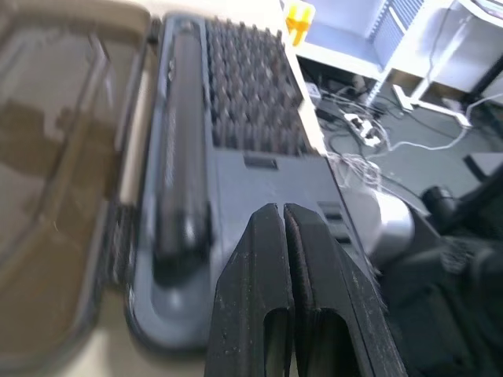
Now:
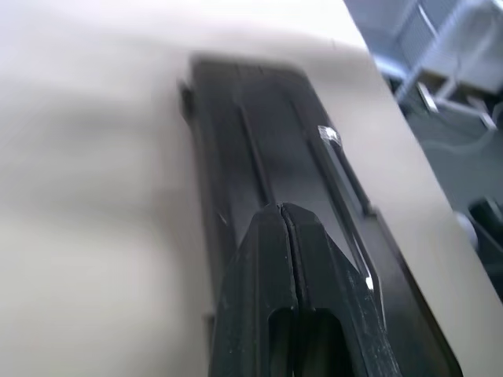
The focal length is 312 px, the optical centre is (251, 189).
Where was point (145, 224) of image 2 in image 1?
out of view
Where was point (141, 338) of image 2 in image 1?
out of view
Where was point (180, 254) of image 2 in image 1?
out of view
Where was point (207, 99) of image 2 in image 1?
out of view
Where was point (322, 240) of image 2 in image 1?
on the gripper
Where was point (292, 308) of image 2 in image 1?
on the gripper
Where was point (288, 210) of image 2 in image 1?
on the gripper
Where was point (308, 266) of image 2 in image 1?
on the gripper
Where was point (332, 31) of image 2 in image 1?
out of view
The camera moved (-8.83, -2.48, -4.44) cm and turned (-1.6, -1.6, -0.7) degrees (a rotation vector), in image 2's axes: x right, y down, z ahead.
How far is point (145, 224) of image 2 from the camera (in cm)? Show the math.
Same point in image 1: out of view, so can't triangulate
Depth by eye ≈ 14.0 cm
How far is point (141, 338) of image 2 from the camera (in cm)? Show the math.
Same point in image 1: out of view, so can't triangulate
Depth by eye ≈ 11.3 cm
